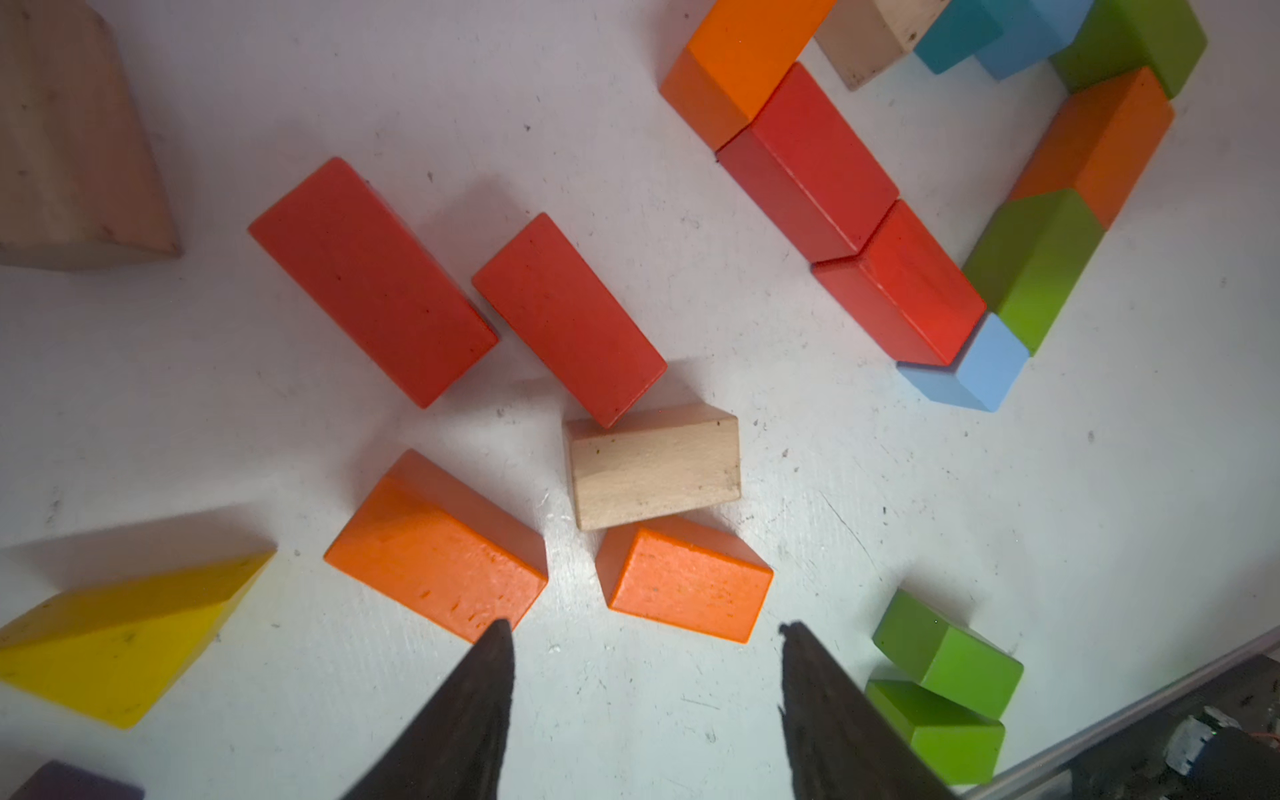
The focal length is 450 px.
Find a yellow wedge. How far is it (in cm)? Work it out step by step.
Pixel: (117, 637)
Edge pixels: (130, 579), (155, 702)
Size in pixels = √((155 − 130)² + (702 − 579)²) = 126 px
True size ≈ 3.6 cm
Depth = focal length × true size ÷ size in pixels = 450 × 3.6 ÷ 126 = 12.9 cm
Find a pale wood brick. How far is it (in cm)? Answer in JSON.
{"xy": [654, 467], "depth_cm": 14.8}
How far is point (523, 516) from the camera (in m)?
0.168
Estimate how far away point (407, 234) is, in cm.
12.2
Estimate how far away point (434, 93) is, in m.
0.141
